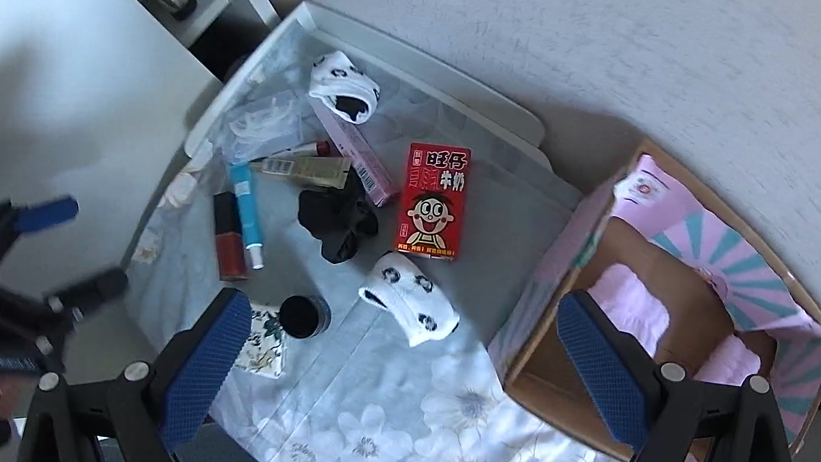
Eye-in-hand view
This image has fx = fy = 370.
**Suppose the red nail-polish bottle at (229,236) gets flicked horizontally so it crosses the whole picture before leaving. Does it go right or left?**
Right

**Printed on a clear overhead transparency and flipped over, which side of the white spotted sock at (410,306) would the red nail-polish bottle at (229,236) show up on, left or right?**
Right

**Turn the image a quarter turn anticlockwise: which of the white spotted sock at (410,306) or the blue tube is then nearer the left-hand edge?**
The blue tube

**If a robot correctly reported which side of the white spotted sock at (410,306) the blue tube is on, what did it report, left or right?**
Left

